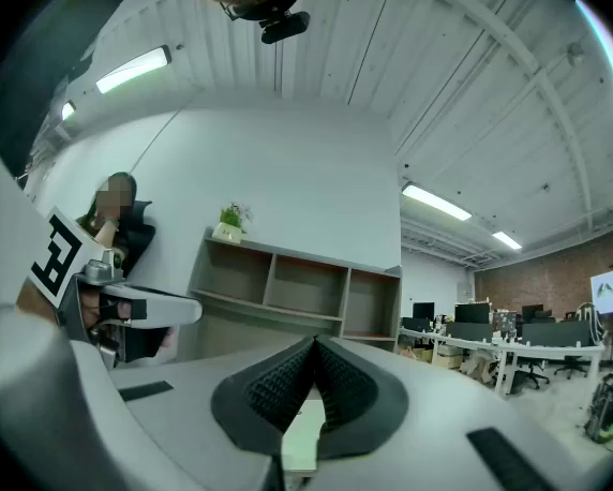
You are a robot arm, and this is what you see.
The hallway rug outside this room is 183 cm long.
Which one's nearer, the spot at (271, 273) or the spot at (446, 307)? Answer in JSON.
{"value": "spot at (271, 273)"}
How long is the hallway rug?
The hallway rug is 183 cm long.
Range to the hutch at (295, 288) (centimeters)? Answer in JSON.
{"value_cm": 72.5}
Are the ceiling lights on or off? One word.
On
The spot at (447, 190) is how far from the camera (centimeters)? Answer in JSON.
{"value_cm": 203.4}
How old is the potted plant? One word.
Unknown
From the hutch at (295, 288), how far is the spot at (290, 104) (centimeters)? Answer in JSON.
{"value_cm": 154.4}
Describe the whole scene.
A wide-angle view from a gripper shows a grey shelf unit with a small potted plant on top, against a white wall. A person with a blurred face is on the left near a hand-held device with a black-and-white marker. On the right, an office area with desks, chairs and monitors stretches towards a brick wall.
